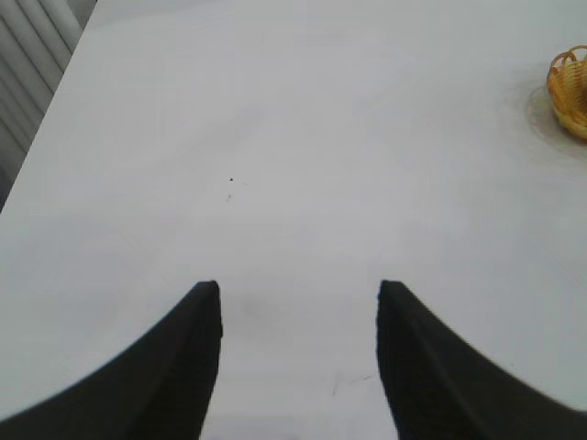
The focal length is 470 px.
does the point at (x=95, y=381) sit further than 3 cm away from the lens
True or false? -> True.
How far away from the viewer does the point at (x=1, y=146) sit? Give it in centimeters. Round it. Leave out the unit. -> 66
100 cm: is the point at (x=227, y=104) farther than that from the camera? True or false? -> False.
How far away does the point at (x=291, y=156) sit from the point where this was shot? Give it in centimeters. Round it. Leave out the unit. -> 46
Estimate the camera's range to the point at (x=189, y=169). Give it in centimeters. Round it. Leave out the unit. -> 45
